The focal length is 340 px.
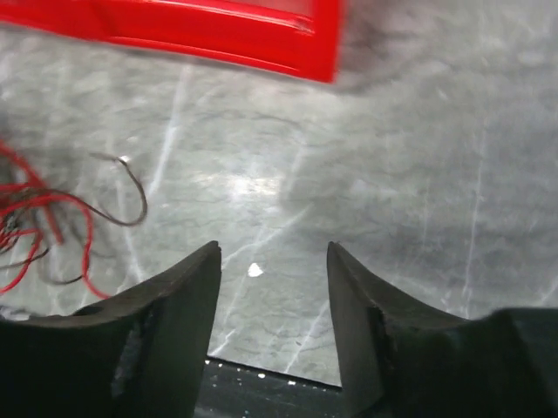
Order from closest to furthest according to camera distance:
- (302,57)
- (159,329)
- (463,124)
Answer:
1. (159,329)
2. (302,57)
3. (463,124)

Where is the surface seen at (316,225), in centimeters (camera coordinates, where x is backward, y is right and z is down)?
(-19.0, 1.7, 1.0)

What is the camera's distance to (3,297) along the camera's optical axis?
280mm

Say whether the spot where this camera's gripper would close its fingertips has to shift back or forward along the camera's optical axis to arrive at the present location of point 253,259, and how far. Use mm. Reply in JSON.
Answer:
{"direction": "forward", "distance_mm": 57}

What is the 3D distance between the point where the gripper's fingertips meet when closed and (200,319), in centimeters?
4.5

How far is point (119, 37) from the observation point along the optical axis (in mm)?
152

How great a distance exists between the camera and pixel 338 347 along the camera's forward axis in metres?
0.123

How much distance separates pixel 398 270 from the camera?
184mm

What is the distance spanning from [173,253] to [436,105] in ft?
0.571

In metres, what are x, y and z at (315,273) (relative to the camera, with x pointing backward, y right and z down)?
(-0.198, 0.017, 0.038)

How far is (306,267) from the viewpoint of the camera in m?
0.198

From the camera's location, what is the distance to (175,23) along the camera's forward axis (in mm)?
139

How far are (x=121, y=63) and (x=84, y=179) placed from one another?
0.081 metres

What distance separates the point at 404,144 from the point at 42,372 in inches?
6.26

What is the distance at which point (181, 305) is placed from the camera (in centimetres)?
9.6

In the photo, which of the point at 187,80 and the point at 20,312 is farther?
the point at 20,312

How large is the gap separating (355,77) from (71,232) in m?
0.216

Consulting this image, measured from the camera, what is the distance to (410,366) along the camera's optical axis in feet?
0.173

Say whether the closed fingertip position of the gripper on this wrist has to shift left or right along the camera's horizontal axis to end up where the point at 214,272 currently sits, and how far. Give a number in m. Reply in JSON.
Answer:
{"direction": "left", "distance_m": 0.023}

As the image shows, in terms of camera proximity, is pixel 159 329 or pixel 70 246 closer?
pixel 159 329

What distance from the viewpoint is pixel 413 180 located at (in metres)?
0.169

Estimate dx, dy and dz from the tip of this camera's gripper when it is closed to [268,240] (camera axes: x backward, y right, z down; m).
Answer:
(-0.051, -0.004, 0.001)

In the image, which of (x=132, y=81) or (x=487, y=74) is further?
(x=132, y=81)

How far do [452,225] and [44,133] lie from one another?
25.3 centimetres

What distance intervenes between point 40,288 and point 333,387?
23.3cm

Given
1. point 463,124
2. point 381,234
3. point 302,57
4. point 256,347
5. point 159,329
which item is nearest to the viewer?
point 159,329

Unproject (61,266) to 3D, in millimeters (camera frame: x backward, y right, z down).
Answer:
(-252, -167, 44)
